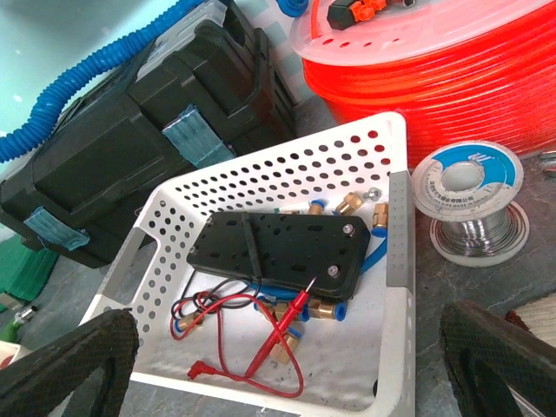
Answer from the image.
How far off is the spot at pixel (22, 365) from whoever took this picture? Answer in millimeters. Just the number. 62
Between the spot at pixel (148, 46) and the spot at pixel (247, 374), which is further from where the shot was taken? spot at pixel (148, 46)
How far away from the viewer does the spot at pixel (178, 294) sit? Answer in millimeters. Just the number. 388
Would you say the spot at pixel (335, 82) or the spot at pixel (406, 202) is farther from the camera? spot at pixel (335, 82)
From where this photo was taken, how far away is the spot at pixel (195, 165)? Answer in millimeters. Just the number. 373
If you measured straight from the spot at pixel (335, 82) to the spot at pixel (247, 374) with a ruler, what would you get? Answer in millimeters. Just the number. 254
Distance from the spot at pixel (178, 294) to the spot at pixel (406, 202)? Answer in millimeters. Just the number. 287
